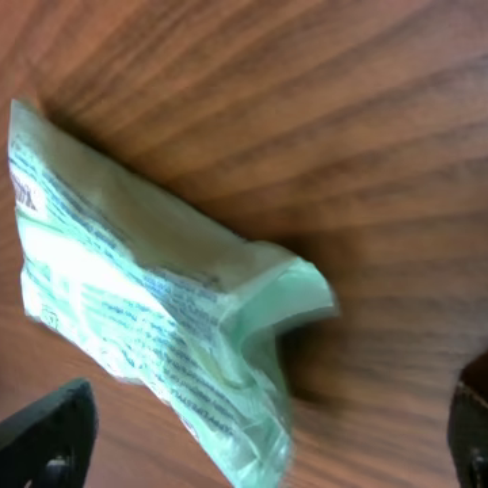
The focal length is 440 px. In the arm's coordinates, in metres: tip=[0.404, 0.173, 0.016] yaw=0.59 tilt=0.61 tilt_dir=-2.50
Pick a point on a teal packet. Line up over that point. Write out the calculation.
Teal packet: at (174, 297)
Where the gripper would land: (329, 340)
Error right in the picture ~ -0.029 m
Error up in the picture ~ 0.016 m
Picture right, in the arm's axes = (cos(yaw), sin(yaw)) = (cos(0.59), sin(0.59)) = (0.831, 0.556)
Picture up, in the arm's axes = (-sin(yaw), cos(yaw)) = (-0.556, 0.831)
Move = error right * picture right + error up * picture up = -0.029 * (0.831, 0.556) + 0.016 * (-0.556, 0.831) = (-0.033, -0.003) m
Target = tip + move = (0.404, 0.173) + (-0.033, -0.003) = (0.371, 0.170) m
Distance to move = sqrt((-0.033)**2 + (-0.003)**2) = 0.033 m
Already lined up (within 0.02 m)? 0.033 >= 0.02, so no
